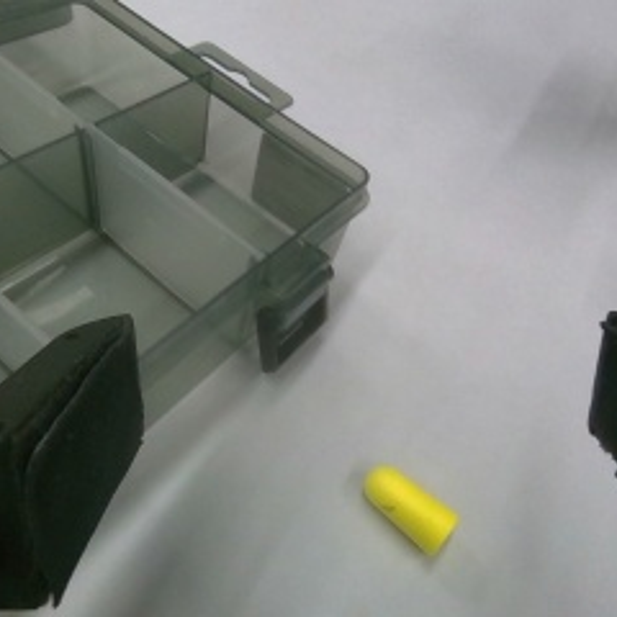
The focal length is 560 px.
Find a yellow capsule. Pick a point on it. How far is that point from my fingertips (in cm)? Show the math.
Where the fingertips would meet: pixel (359, 346), depth ~ 11.4 cm
Yellow capsule: pixel (410, 510), depth ~ 13.9 cm
Forward = object depth - fingertip depth = 13.9 - 11.4 = 2.5 cm
Right of the fingertips ~ 1.5 cm
Down from the fingertips ~ 4.3 cm
Distance = sqrt(forward**2 + right**2 + down**2) = sqrt(2.5**2 + 1.5**2 + 4.3**2) = 5.2 cm
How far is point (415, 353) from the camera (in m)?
0.18
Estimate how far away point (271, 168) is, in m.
0.18
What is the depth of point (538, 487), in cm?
16.3
